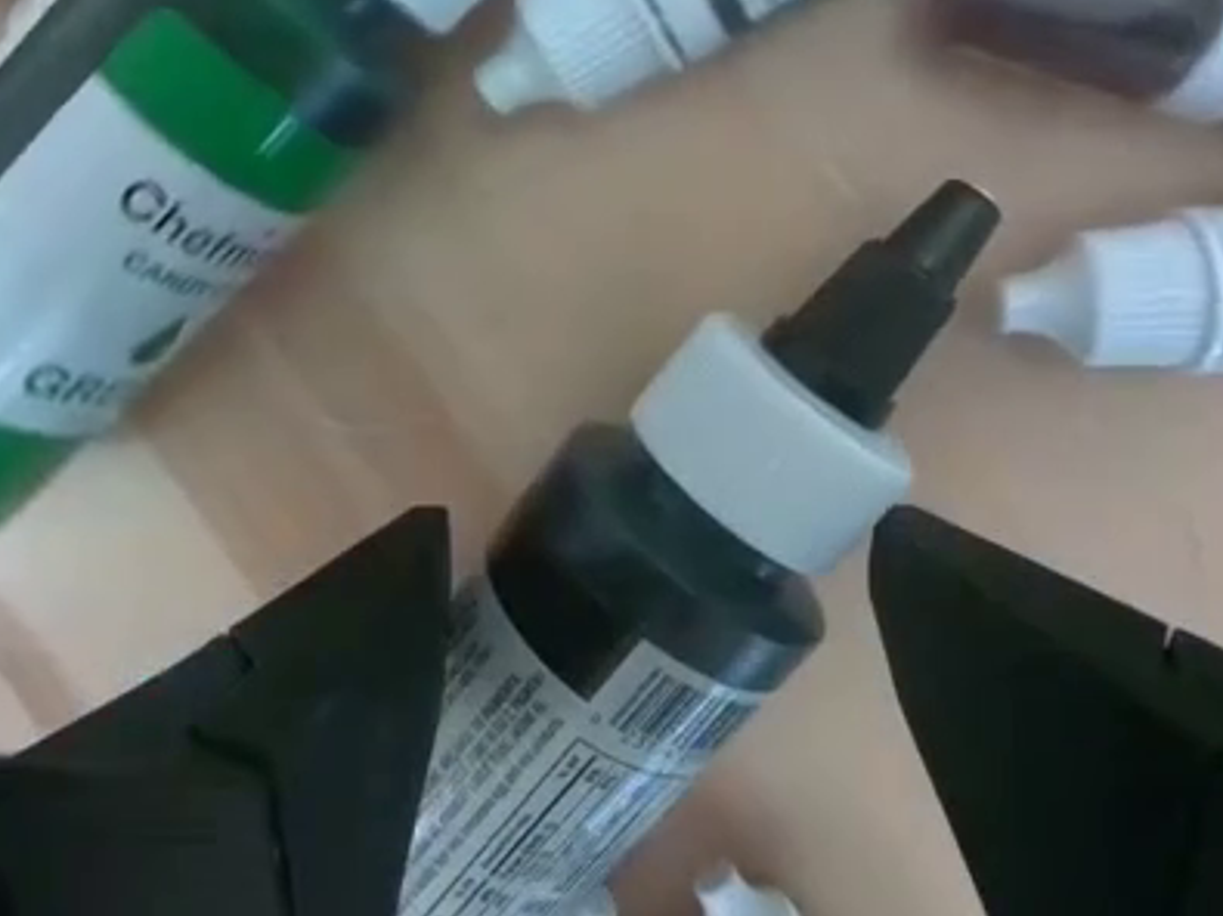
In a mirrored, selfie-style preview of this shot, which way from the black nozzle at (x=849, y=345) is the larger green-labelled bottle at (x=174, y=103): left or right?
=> Right
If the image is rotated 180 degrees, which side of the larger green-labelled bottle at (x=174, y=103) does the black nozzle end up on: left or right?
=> Left
